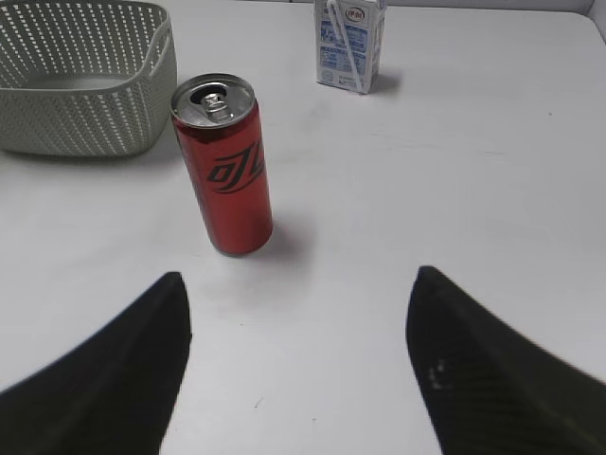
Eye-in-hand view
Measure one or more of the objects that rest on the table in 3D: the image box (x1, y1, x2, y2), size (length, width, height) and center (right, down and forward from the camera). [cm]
1. red soda can: [171, 74, 273, 255]; [5.1, 4.8, 14.1]; [-5.1, -3.5, 34.1] cm

